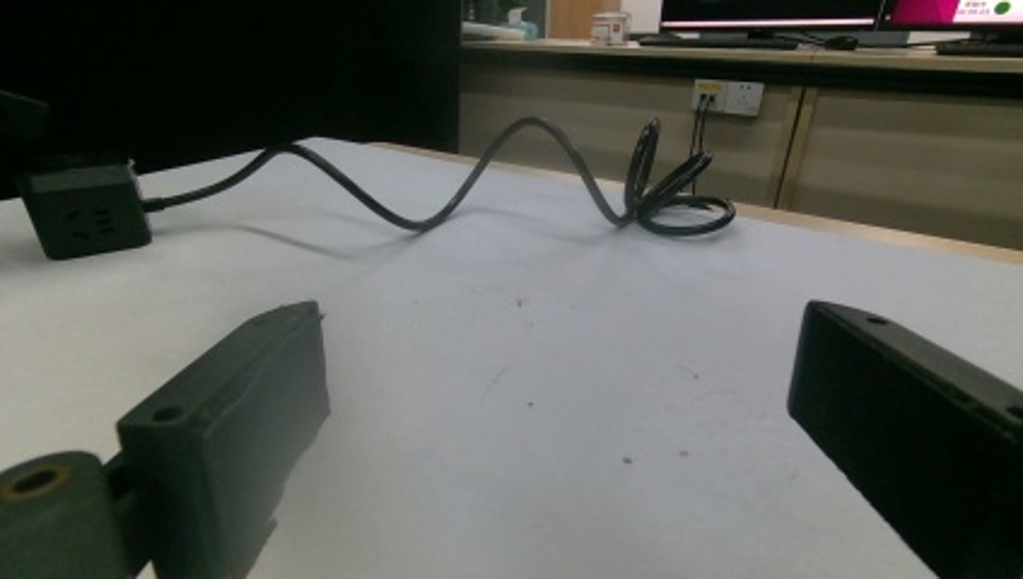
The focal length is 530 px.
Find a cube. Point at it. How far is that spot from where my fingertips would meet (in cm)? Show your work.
Where the fingertips would meet: pixel (552, 319), depth ≈ 11.2 cm
Cube: pixel (88, 211), depth ≈ 33.6 cm
Forward = object depth - fingertip depth = 33.6 - 11.2 = 22.4 cm
Right of the fingertips ≈ -28.1 cm
Down from the fingertips ≈ -5.7 cm
Distance = √(forward² + right² + down²) = √(22.4² + (-28.1)² + (-5.7)²) = 36.4 cm
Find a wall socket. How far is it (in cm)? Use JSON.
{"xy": [722, 92], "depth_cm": 130.6}
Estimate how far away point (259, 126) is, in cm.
103.8
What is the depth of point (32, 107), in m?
0.329
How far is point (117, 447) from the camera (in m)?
0.192
